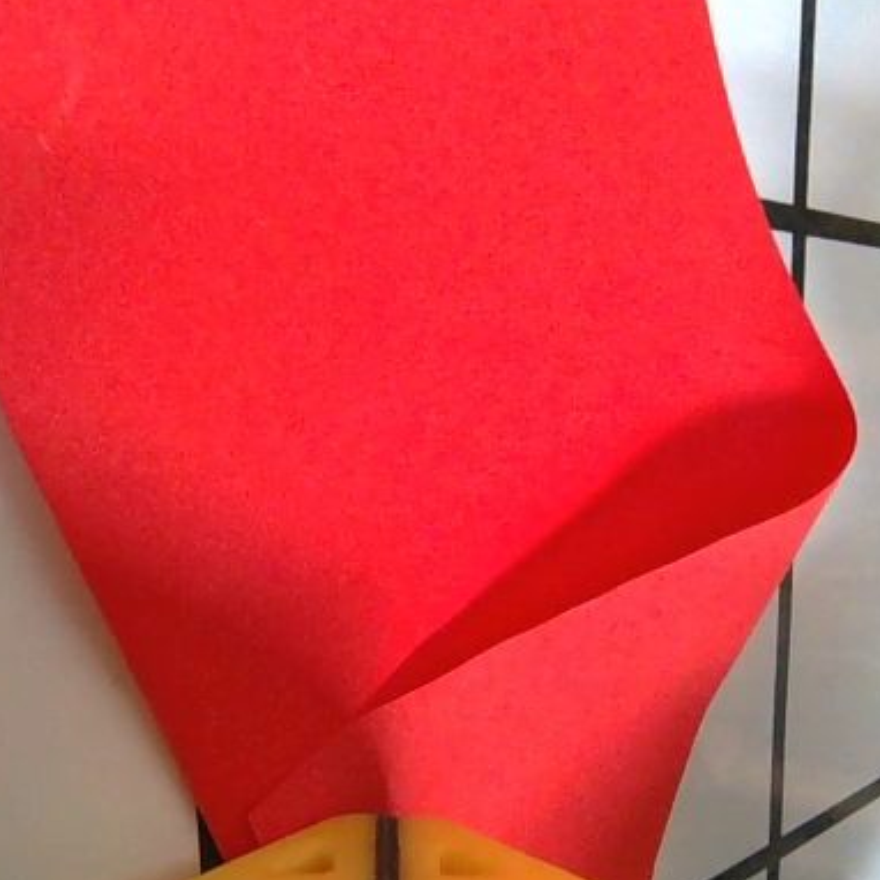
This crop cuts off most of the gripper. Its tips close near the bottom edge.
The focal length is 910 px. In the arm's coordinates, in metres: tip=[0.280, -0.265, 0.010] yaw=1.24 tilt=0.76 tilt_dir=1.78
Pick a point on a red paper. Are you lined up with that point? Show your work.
Red paper: pixel (411, 374)
Spot straight below the gripper: (367, 851)
Gap right in the picture: about 0.005 m
Gap up in the picture: about 0.050 m
Picture right, in the arm's axes = (cos(yaw), sin(yaw)) = (cos(1.24), sin(1.24)) = (0.325, 0.946)
Picture up, in the arm's axes = (-sin(yaw), cos(yaw)) = (-0.946, 0.325)
Move = gap right * picture right + gap up * picture up = 0.005 * (0.325, 0.946) + 0.050 * (-0.946, 0.325) = (-0.046, 0.021) m
Target = tip + move = (0.280, -0.265) + (-0.046, 0.021) = (0.234, -0.244) m
Length of the move = sqrt((-0.046)^2 + 0.021^2) = 0.051 m
Lined up (within 0.02 m)? 0.051 >= 0.02, so no
